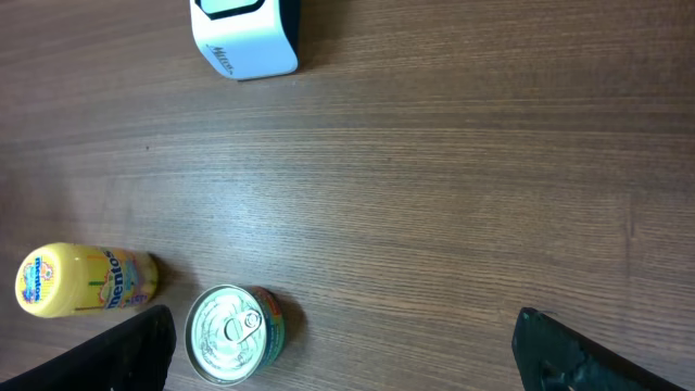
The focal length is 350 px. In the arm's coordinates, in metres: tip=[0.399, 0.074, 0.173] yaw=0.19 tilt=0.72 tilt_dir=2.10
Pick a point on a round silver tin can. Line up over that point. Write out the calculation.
Round silver tin can: pixel (235, 322)
Going straight down, the gripper lands at: (412, 296)
Error right in the picture ≈ -0.134 m
Error up in the picture ≈ -0.021 m
Picture right, in the arm's axes = (cos(yaw), sin(yaw)) = (cos(0.19), sin(0.19)) = (0.982, 0.189)
Picture up, in the arm's axes = (-sin(yaw), cos(yaw)) = (-0.189, 0.982)
Move = error right · picture right + error up · picture up = -0.134 · (0.982, 0.189) + (-0.021) · (-0.189, 0.982) = (-0.128, -0.046) m
Target = tip + move = (0.399, 0.074) + (-0.128, -0.046) = (0.271, 0.028) m
Length of the move = √((-0.128)² + (-0.046)²) = 0.136 m
Lined up to begin with (within 0.02 m)? 0.136 ≥ 0.02, so no
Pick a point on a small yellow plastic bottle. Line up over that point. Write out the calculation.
Small yellow plastic bottle: pixel (78, 280)
Going straight down, the gripper lands at: (412, 296)
Error right in the picture ≈ -0.245 m
Error up in the picture ≈ 0.009 m
Picture right, in the arm's axes = (cos(yaw), sin(yaw)) = (cos(0.19), sin(0.19)) = (0.982, 0.189)
Picture up, in the arm's axes = (-sin(yaw), cos(yaw)) = (-0.189, 0.982)
Move = error right · picture right + error up · picture up = -0.245 · (0.982, 0.189) + 0.009 · (-0.189, 0.982) = (-0.242, -0.037) m
Target = tip + move = (0.399, 0.074) + (-0.242, -0.037) = (0.157, 0.037) m
Length of the move = √((-0.242)² + (-0.037)²) = 0.245 m
Lined up to begin with (within 0.02 m)? 0.245 ≥ 0.02, so no
